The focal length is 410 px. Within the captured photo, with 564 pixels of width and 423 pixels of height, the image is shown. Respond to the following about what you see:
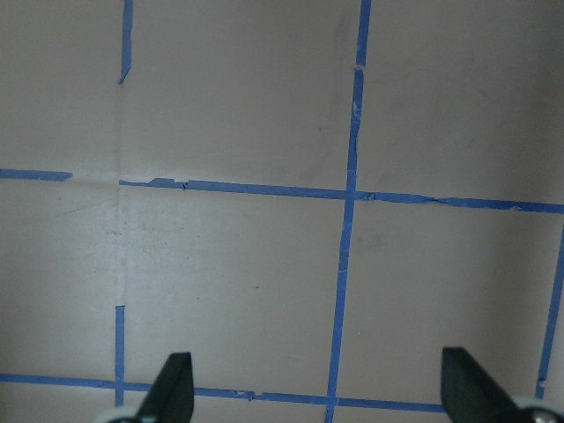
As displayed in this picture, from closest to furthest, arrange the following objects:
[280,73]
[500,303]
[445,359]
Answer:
[445,359] → [280,73] → [500,303]

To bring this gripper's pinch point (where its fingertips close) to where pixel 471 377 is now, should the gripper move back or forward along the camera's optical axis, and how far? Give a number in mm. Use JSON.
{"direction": "back", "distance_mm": 38}

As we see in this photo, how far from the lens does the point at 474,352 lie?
18.29 inches

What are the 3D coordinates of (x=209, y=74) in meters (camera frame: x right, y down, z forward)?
(-0.078, -0.144, 0.430)

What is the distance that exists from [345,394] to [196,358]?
0.18 metres

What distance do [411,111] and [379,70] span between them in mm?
54

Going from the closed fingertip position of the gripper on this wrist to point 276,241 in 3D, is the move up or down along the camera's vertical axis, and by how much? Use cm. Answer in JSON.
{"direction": "up", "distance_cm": 2.4}

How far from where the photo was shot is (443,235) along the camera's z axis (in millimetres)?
447

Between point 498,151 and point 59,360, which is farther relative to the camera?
point 59,360

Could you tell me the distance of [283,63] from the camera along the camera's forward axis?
1.399 feet

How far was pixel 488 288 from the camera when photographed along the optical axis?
1.490 ft

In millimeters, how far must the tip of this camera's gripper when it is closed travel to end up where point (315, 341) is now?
320

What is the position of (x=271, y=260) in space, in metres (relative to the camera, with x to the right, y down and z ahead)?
(-0.013, 0.054, 0.455)

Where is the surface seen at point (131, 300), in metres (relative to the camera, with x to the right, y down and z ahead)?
(-0.172, 0.100, 0.465)

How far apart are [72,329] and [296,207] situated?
0.29 m

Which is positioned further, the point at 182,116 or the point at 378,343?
the point at 378,343

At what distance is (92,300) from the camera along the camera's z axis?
46.5 centimetres

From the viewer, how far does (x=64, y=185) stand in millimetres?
448

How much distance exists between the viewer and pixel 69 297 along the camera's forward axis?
46.5 cm

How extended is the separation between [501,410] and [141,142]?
1.356 ft

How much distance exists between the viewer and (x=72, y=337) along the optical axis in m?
0.47

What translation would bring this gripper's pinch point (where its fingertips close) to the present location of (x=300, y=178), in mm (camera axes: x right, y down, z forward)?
(6, -93, 282)

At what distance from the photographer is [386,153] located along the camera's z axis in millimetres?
437

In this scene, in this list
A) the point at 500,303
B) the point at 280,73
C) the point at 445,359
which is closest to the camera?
the point at 445,359

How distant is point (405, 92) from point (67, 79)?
35.7 cm

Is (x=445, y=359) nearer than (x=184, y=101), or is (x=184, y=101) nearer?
(x=445, y=359)

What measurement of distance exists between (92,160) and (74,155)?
20 mm
